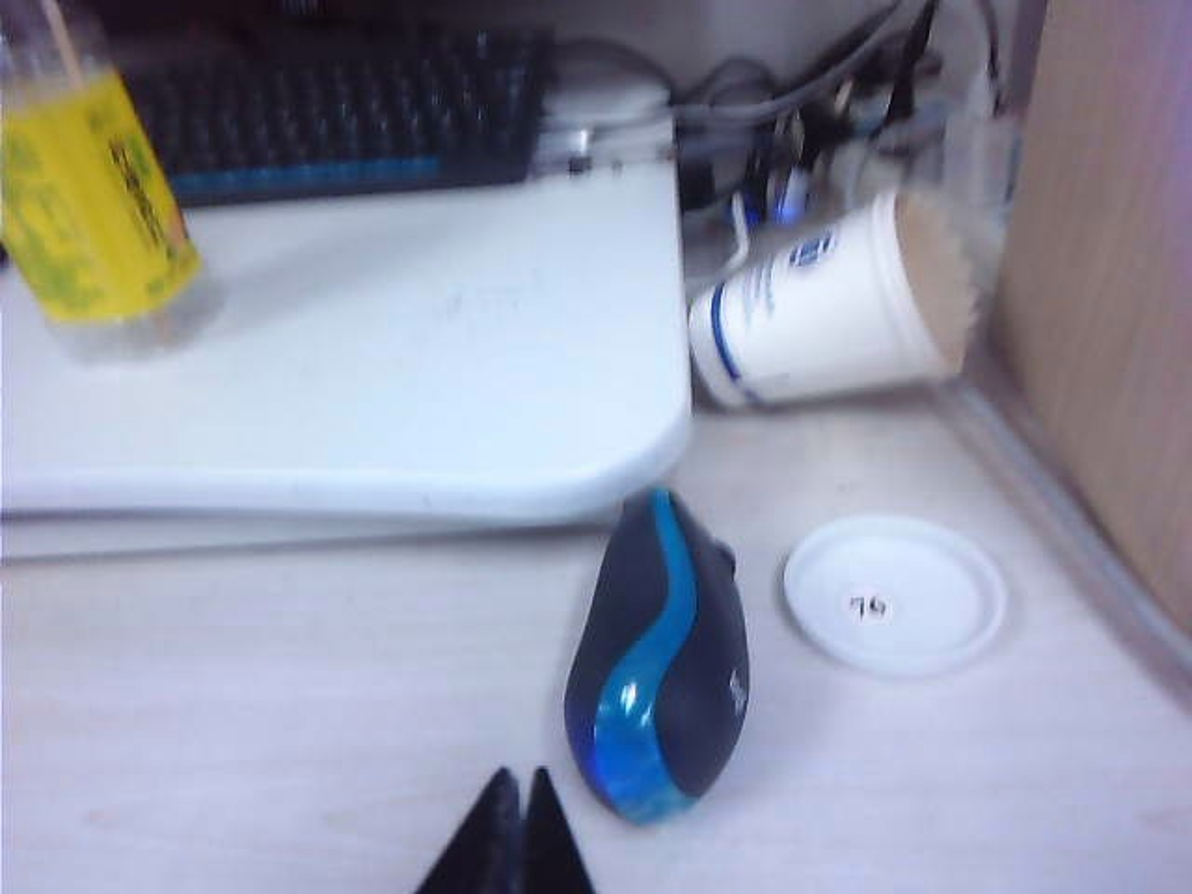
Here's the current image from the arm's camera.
How long is the tipped paper cup physically? I need it in millimetres. No need to be exact.
=> ~111 millimetres
Estimate how far the bottle at (84,205) lies from the tipped paper cup at (839,315) in the physical scene. I need it in millimetres. No need to be exact.
=> ~282 millimetres
For a two-finger grasp, how wide is the tipped paper cup? I need it in millimetres. No need to be exact.
=> ~67 millimetres
